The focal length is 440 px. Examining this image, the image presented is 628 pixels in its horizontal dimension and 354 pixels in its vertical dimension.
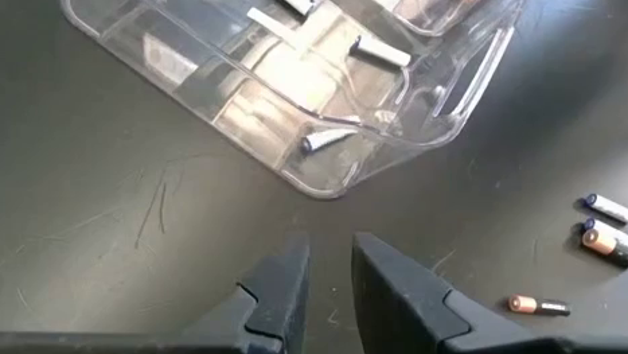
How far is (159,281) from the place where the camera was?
228 mm

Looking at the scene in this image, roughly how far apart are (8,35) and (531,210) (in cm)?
36.9

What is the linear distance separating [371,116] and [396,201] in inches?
2.47

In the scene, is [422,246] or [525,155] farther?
[525,155]

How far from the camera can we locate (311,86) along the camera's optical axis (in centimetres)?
30.3

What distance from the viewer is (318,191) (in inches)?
10.88

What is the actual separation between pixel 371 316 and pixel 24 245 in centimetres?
20.3

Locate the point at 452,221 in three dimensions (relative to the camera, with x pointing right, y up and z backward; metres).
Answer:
(0.094, -0.030, -0.303)

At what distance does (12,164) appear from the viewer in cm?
22.4

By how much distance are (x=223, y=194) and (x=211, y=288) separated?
0.181 feet

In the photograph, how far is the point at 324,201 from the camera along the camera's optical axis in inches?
10.91

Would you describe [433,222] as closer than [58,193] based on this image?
No

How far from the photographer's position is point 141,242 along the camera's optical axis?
232 millimetres

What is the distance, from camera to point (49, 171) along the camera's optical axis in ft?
0.751

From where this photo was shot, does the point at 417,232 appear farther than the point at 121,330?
Yes

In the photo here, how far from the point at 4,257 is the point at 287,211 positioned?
0.497 ft

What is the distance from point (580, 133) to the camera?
37.8cm

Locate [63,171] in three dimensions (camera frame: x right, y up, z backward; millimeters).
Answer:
(-138, 3, -232)

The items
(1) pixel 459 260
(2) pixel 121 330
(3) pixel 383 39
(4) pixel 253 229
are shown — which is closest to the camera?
(2) pixel 121 330

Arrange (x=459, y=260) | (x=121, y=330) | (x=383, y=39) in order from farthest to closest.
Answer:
(x=383, y=39) → (x=459, y=260) → (x=121, y=330)

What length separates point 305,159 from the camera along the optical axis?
0.281m

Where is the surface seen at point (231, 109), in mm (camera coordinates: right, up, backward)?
(-53, 43, -277)
